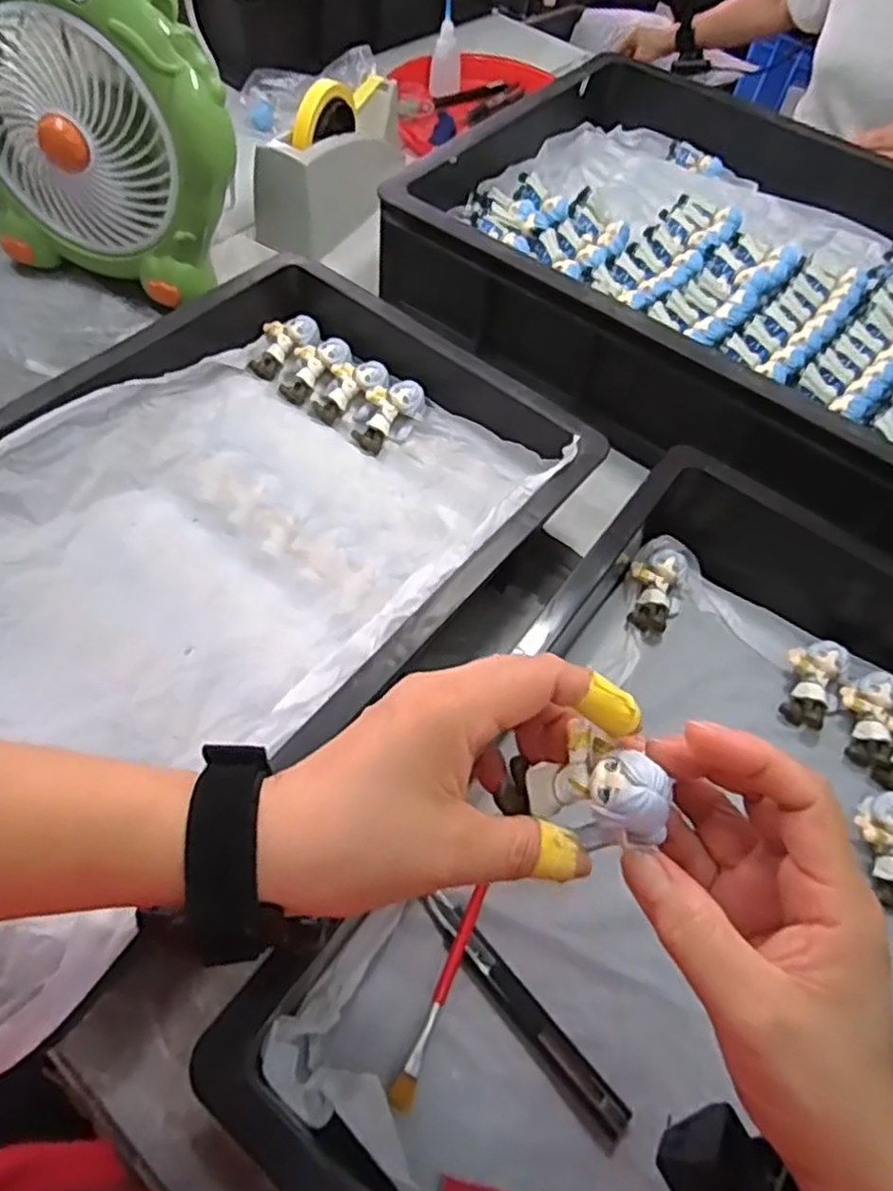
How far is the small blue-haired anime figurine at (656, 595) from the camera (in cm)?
52.6
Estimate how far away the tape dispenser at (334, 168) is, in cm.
77.0
